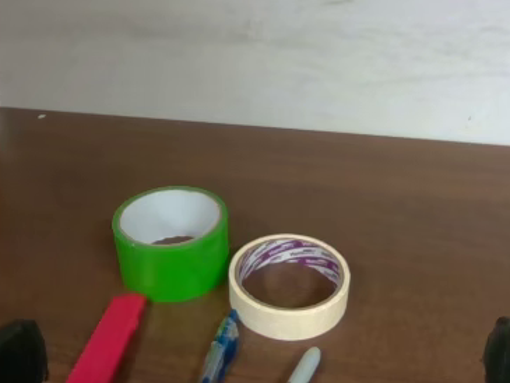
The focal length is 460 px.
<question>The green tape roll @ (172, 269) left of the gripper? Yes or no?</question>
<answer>Yes.</answer>
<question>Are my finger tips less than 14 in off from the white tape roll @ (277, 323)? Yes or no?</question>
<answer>Yes.</answer>
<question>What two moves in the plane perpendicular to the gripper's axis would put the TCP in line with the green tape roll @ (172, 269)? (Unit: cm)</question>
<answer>Left: 7.0 cm / down: 12.9 cm.</answer>
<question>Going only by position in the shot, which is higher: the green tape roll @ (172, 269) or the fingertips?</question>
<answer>The green tape roll @ (172, 269).</answer>
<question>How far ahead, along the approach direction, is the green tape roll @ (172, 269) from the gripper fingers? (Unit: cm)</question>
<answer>About 19.4 cm.</answer>
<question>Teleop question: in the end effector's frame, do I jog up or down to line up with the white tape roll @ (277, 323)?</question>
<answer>Down.</answer>
